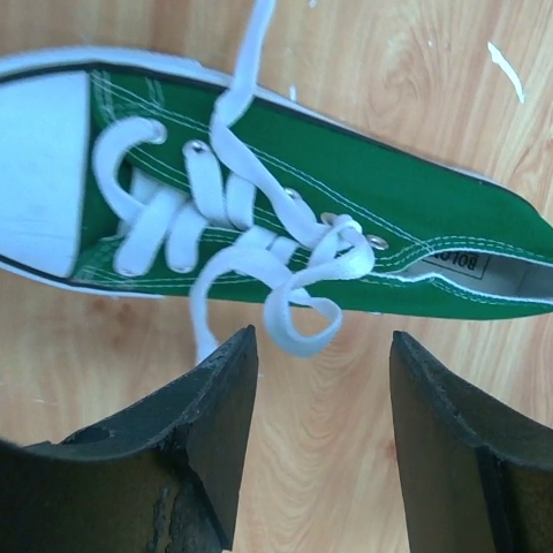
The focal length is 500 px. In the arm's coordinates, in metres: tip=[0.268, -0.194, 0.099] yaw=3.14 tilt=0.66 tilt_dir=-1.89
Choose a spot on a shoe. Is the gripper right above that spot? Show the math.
Shoe: pixel (127, 175)
Spot straight below the gripper: (278, 266)
Gap right in the picture ~ -0.057 m
Gap up in the picture ~ 0.045 m
Picture right, in the arm's axes = (cos(yaw), sin(yaw)) = (cos(3.14), sin(3.14)) = (-1.000, 0.002)
Picture up, in the arm's axes = (-sin(yaw), cos(yaw)) = (-0.002, -1.000)
Move = gap right * picture right + gap up * picture up = -0.057 * (-1.000, 0.002) + 0.045 * (-0.002, -1.000) = (0.057, -0.045) m
New position = tip + move = (0.268, -0.194) + (0.057, -0.045) = (0.325, -0.239) m
Distance to move = sqrt(0.057**2 + (-0.045)**2) = 0.073 m
Lined up (within 0.02 m)? 0.073 >= 0.02, so no
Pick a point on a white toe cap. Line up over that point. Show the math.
White toe cap: pixel (5, 141)
Spot straight below the gripper: (278, 266)
Gap right in the picture ~ -0.093 m
Gap up in the picture ~ 0.056 m
Picture right, in the arm's axes = (cos(yaw), sin(yaw)) = (cos(3.14), sin(3.14)) = (-1.000, 0.002)
Picture up, in the arm's axes = (-sin(yaw), cos(yaw)) = (-0.002, -1.000)
Move = gap right * picture right + gap up * picture up = -0.093 * (-1.000, 0.002) + 0.056 * (-0.002, -1.000) = (0.093, -0.056) m
New position = tip + move = (0.268, -0.194) + (0.093, -0.056) = (0.361, -0.250) m
Distance to move = sqrt(0.093**2 + (-0.056)**2) = 0.109 m
Lined up to begin with (within 0.02 m)? 0.109 >= 0.02, so no
